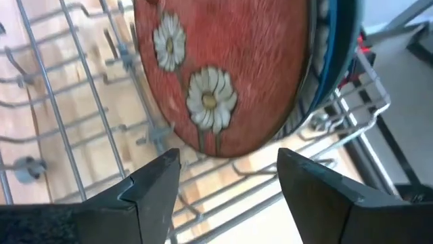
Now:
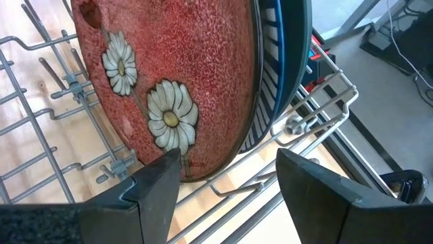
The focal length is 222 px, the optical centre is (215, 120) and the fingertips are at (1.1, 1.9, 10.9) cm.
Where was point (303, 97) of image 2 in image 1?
[334, 97]
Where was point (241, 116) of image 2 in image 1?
[277, 113]
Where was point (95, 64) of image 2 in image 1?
[146, 38]
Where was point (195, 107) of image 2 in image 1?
[235, 95]
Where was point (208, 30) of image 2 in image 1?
[261, 30]
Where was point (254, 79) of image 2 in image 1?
[295, 85]
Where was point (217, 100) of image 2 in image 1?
[257, 94]
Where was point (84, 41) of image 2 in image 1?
[139, 15]
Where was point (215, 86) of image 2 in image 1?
[258, 81]
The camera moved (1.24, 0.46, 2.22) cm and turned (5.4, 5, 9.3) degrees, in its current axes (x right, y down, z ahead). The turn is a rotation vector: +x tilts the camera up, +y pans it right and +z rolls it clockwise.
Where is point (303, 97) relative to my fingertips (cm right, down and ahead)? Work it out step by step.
In image 1: (334, 97)
Lens distortion: small
With the camera's turn undone = (334, 97) rotated by (-5.4, -5, -9.3) degrees = (306, 102)
Parallax in y = 102 - 97 = 5 px, too small to triangulate
Depth ≈ 30.0 cm
Right of the camera = (x - centre x) * depth / focal length = (303 - 215) * 30.0 / 222 = 11.9 cm
Down from the camera = (y - centre y) * depth / focal length = (97 - 120) * 30.0 / 222 = -3.1 cm
Offset = (right, down, depth) - fingertips = (11.9, -3.1, 30.0) - (1.1, 1.9, 10.9) = (10.8, -5.0, 19.1) cm
If I closed now, would that point be between the fingertips? no
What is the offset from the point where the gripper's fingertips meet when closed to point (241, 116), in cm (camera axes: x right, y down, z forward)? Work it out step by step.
In image 1: (277, 113)
Lens distortion: small, but the point shifts too little to triangulate reliably
Depth ≈ 12.2 cm
Right of the camera = (x - centre x) * depth / focal length = (241 - 215) * 12.2 / 222 = 1.4 cm
Down from the camera = (y - centre y) * depth / focal length = (116 - 120) * 12.2 / 222 = -0.2 cm
Offset = (right, down, depth) - fingertips = (1.4, -0.2, 12.2) - (1.1, 1.9, 10.9) = (0.3, -2.1, 1.3) cm
If I closed now, would that point be between the fingertips? no
